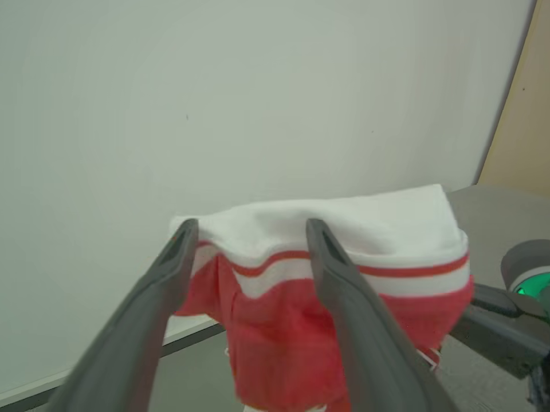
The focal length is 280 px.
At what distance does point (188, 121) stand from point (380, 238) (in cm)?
50.5

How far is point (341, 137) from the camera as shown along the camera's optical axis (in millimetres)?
809

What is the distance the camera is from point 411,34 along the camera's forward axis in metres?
0.816

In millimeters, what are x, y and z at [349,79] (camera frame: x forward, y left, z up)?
(746, -193, 327)

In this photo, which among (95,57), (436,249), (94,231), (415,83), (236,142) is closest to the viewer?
(436,249)

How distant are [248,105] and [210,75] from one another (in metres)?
0.103

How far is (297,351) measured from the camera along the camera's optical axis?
0.395ft

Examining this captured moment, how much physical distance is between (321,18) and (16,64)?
57.9 centimetres

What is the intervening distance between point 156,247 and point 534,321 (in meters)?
0.584

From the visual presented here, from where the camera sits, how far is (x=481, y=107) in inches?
48.50

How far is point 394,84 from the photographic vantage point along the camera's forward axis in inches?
33.75

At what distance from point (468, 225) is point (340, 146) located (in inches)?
16.24

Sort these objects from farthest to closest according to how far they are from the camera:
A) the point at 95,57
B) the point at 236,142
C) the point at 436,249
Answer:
1. the point at 236,142
2. the point at 95,57
3. the point at 436,249

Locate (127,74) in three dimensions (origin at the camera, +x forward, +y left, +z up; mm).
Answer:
(446, 244, 220)

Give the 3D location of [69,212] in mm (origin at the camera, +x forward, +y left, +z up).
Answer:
(457, 363, -10)

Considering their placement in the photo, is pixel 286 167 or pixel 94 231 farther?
pixel 286 167

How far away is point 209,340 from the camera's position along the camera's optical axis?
2.408 feet

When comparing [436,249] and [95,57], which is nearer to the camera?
[436,249]

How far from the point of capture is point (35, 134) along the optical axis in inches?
15.52

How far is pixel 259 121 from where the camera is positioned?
0.631 m

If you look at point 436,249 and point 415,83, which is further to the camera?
point 415,83

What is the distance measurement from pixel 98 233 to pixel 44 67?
284 mm

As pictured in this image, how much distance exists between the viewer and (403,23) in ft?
2.557
